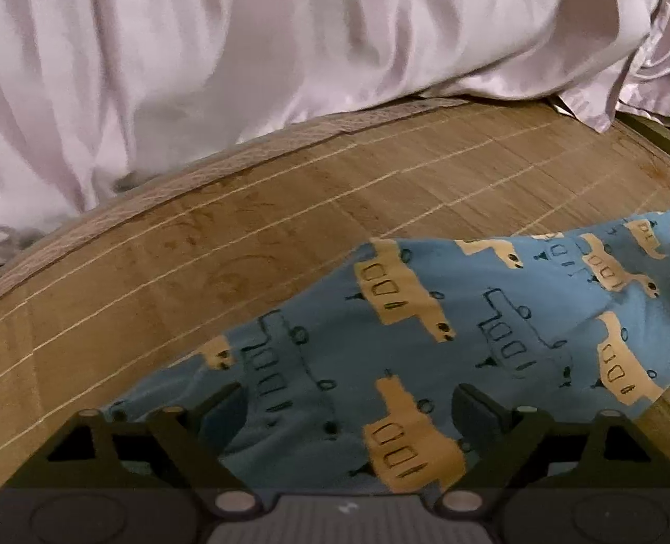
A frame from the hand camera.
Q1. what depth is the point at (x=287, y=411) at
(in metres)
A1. 0.195

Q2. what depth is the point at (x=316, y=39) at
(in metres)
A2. 0.363

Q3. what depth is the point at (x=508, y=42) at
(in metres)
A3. 0.401

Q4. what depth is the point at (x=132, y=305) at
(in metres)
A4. 0.256

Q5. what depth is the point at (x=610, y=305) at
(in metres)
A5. 0.238

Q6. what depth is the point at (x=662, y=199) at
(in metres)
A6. 0.361

